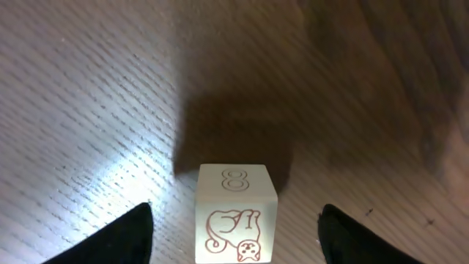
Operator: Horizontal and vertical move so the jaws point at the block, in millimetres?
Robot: 1 mm right and 14 mm up, then it's aligned.
